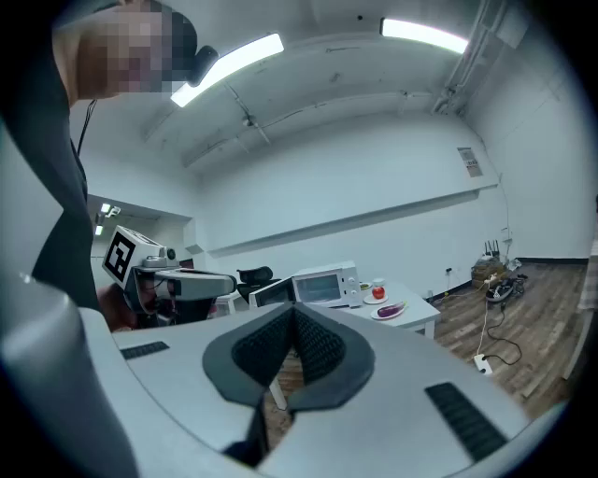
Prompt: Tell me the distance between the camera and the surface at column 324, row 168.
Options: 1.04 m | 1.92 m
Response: 1.92 m

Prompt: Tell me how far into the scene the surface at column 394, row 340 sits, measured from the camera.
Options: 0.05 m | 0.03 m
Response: 0.05 m

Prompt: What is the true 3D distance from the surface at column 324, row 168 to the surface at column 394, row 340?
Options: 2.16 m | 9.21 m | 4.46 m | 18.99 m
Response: 2.16 m

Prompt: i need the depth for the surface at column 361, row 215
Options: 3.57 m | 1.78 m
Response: 1.78 m

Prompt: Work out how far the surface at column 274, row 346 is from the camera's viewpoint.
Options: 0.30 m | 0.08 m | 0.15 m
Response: 0.08 m

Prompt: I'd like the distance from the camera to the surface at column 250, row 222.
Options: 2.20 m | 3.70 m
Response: 2.20 m

